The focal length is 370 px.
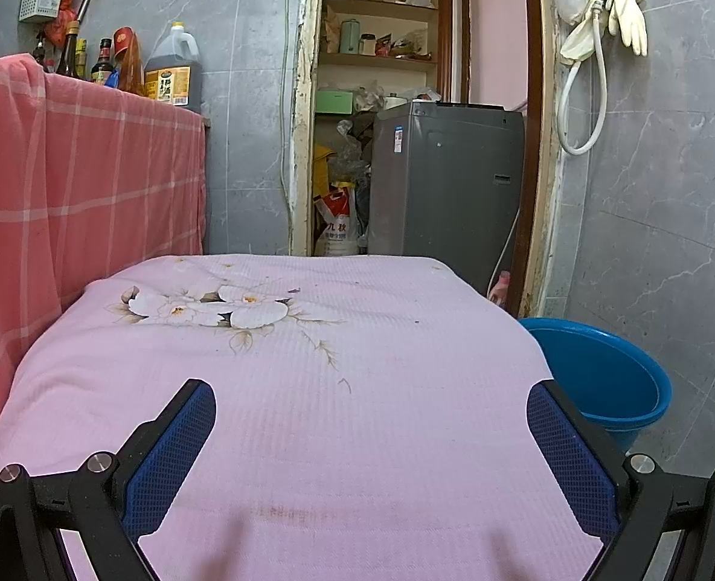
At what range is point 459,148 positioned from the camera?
1.233 m

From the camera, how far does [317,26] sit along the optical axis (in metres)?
0.750

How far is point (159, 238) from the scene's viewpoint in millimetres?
560

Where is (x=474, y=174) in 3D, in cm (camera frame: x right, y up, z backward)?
(43.4, 42.8, -127.6)

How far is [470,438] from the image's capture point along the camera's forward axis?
0.613 ft

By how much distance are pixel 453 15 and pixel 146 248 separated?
7.117 feet

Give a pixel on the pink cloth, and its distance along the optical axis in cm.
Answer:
[304,442], 17.9 cm

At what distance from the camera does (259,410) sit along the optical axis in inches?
7.83

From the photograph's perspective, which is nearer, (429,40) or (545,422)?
(545,422)

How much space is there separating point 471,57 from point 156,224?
74.81 inches

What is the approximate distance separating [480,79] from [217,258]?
1774 mm

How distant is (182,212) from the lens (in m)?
0.649

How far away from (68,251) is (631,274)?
112.6cm

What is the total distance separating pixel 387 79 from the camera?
1947mm

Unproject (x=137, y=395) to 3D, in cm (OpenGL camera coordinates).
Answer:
(-14.0, -6.8, -19.9)

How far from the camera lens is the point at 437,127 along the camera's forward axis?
119.1 centimetres

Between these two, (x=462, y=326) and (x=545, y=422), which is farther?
(x=462, y=326)

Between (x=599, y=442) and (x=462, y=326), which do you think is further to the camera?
(x=462, y=326)
